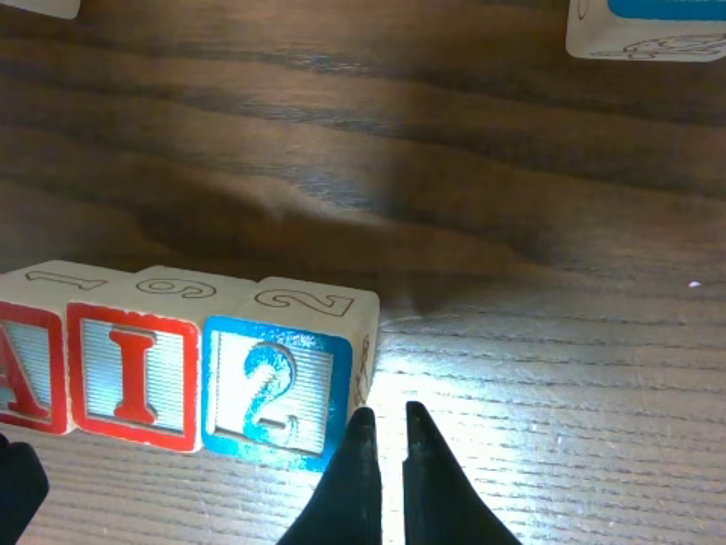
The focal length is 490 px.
- the blue-edged block near (245, 341) horizontal side vs hand: Left.
- approach-axis distance from the gripper tips to the blue-edged block near (245, 341): 0.6 centimetres.
